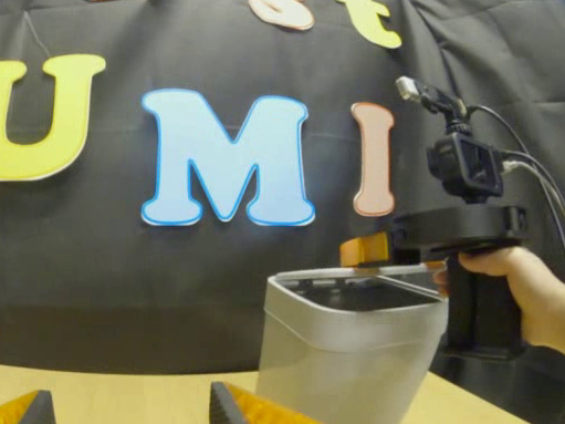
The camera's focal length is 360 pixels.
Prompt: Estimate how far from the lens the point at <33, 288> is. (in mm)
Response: 613 mm.

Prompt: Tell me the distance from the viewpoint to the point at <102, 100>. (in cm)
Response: 70.6 cm.

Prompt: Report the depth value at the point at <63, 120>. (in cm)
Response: 66.0 cm.

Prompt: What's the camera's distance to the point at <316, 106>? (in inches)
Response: 38.2 in.

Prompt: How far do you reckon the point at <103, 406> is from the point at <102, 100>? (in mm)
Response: 769 mm.

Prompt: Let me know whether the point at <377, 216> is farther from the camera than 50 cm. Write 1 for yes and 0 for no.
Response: 1

